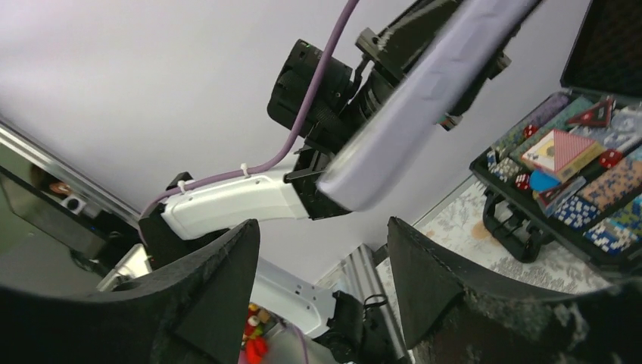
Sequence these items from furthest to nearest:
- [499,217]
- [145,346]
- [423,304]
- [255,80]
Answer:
[255,80] > [499,217] > [423,304] > [145,346]

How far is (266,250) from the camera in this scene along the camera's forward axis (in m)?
0.831

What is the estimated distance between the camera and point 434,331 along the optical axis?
83 mm

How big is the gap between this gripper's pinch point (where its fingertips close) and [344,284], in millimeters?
670

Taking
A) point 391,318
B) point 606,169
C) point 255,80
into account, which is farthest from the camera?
point 255,80

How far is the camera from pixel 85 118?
26.40 inches

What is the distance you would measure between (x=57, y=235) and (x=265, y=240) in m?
0.454

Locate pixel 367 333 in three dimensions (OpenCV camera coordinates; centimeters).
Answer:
(7.3, 24.7, 54.7)

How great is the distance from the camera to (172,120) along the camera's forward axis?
2.250 feet

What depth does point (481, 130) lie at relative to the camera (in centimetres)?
75.0

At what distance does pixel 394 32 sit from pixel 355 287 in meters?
0.655

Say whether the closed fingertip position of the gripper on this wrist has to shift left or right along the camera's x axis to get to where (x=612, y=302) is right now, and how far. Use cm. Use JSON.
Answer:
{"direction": "right", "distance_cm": 3.3}

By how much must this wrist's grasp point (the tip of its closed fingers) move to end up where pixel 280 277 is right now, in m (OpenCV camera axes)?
(-0.063, 0.116, 0.332)

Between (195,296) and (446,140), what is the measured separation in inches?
29.80

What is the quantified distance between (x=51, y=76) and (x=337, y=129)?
0.669 m

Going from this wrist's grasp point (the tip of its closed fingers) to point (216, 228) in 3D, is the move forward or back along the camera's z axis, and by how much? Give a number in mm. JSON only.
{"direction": "forward", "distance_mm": 241}

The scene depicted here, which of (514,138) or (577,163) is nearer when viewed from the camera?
(577,163)

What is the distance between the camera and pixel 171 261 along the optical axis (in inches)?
16.14

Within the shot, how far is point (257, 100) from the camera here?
68.5cm

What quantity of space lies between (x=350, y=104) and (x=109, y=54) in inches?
23.22

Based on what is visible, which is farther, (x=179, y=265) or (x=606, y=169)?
(x=606, y=169)

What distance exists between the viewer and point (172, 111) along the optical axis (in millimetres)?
679

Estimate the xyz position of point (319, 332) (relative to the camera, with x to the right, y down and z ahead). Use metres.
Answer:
(-0.006, 0.221, 0.492)

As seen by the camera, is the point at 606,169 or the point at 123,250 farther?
the point at 123,250

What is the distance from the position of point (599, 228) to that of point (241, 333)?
0.433m

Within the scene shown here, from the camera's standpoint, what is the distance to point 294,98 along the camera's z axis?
0.275 meters

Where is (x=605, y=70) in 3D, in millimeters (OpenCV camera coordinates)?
(459, -188, 528)
